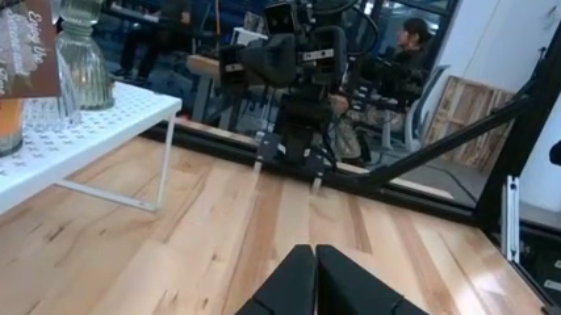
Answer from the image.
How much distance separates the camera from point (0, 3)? ~19.9 centimetres.
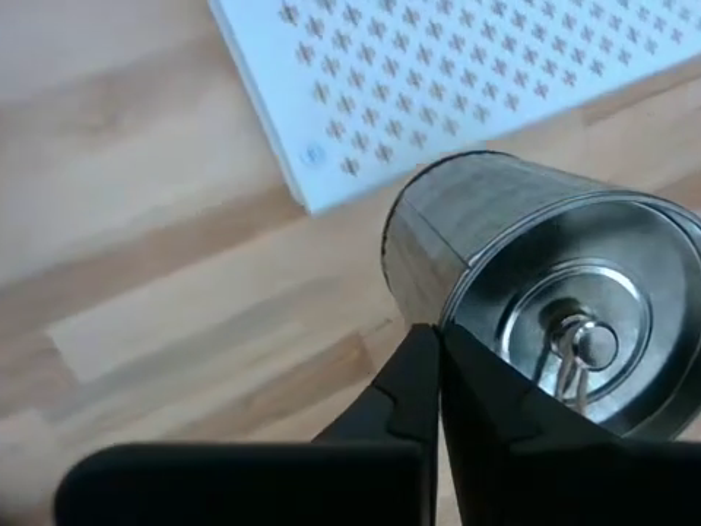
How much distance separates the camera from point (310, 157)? ~20.7 centimetres.
